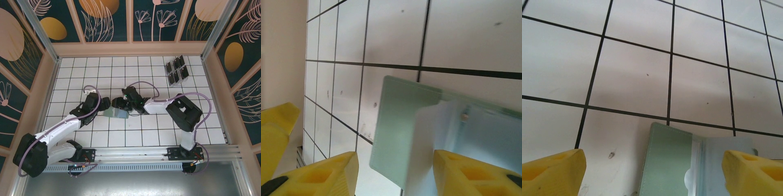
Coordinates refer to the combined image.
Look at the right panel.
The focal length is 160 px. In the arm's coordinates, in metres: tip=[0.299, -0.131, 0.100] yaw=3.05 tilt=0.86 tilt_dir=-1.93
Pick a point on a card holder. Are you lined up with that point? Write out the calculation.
Card holder: at (669, 163)
Spot straight below the gripper: (628, 158)
Gap right in the image ≈ 0.048 m
Gap up in the image ≈ -0.006 m
Image right, in the arm's axes = (cos(yaw), sin(yaw)) = (cos(3.05), sin(3.05)) = (-0.996, 0.091)
Image up, in the arm's axes = (-sin(yaw), cos(yaw)) = (-0.091, -0.996)
Move = gap right * image right + gap up * image up = 0.048 * (-0.996, 0.091) + (-0.006) * (-0.091, -0.996) = (-0.047, 0.010) m
Target = tip + move = (0.299, -0.131) + (-0.047, 0.010) = (0.252, -0.121) m
Distance to move = sqrt((-0.047)^2 + 0.010^2) = 0.048 m
Lined up (within 0.02 m)? 0.048 >= 0.02, so no
